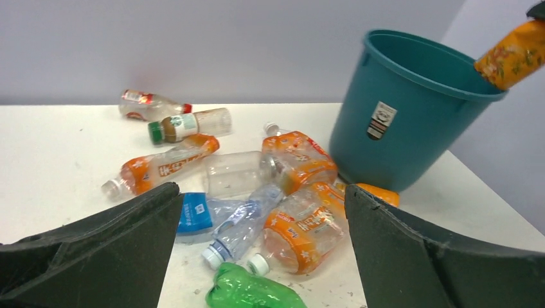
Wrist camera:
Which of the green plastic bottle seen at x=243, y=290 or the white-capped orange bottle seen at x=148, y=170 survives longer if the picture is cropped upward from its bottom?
the white-capped orange bottle
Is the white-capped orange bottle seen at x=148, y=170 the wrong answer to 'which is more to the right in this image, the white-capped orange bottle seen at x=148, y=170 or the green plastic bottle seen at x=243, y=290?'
yes
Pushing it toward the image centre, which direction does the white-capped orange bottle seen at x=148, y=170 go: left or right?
right
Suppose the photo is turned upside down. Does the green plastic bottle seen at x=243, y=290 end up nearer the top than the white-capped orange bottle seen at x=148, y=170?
yes
